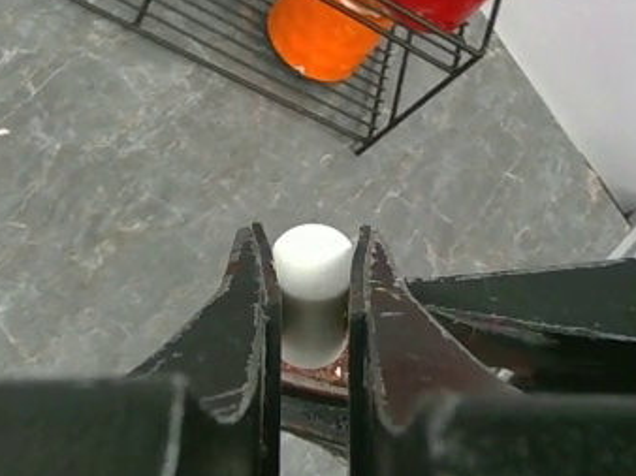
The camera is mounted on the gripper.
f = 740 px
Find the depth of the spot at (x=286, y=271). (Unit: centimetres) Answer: approximately 14.1 cm
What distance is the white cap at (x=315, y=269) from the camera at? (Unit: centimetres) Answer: approximately 14.1 cm
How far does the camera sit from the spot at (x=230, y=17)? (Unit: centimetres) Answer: approximately 60.6 cm
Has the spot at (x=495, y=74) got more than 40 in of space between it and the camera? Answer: no
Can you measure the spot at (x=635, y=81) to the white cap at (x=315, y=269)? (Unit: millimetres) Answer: approximately 700 mm
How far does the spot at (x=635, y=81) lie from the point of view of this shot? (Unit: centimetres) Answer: approximately 73.8 cm
